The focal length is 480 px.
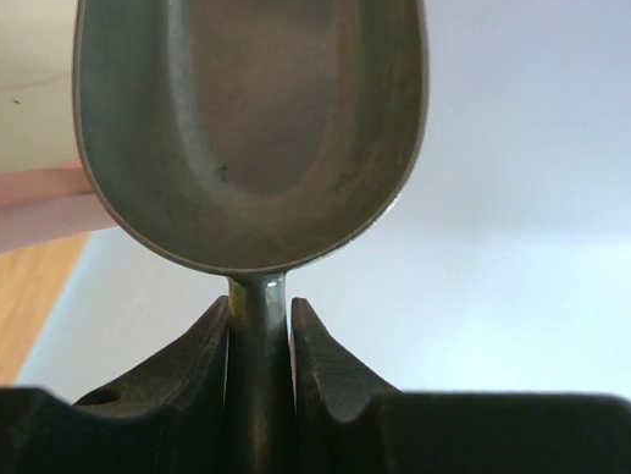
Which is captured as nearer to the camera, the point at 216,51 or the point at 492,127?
the point at 216,51

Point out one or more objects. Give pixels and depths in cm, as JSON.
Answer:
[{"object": "grey metal scoop", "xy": [250, 103], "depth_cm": 14.2}]

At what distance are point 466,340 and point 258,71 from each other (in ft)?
1.816

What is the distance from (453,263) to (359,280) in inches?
4.53

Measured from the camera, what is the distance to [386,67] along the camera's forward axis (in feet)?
0.430

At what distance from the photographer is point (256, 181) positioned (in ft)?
0.463

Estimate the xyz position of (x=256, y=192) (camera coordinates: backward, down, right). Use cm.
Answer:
(-14.0, -1.3, -1.7)

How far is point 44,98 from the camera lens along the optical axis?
0.865ft

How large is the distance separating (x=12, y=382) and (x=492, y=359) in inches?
25.87

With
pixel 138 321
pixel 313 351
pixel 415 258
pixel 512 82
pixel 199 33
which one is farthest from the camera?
pixel 138 321

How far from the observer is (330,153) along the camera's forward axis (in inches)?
5.49

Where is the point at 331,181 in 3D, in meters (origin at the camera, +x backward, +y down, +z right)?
(-0.137, -0.016, 0.004)

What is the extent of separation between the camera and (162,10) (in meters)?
0.134

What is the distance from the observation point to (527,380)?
0.637 meters

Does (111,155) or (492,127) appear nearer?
(111,155)

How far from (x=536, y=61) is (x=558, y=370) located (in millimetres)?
385

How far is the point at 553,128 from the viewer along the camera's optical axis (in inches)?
21.04

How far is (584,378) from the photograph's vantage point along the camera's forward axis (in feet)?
2.077
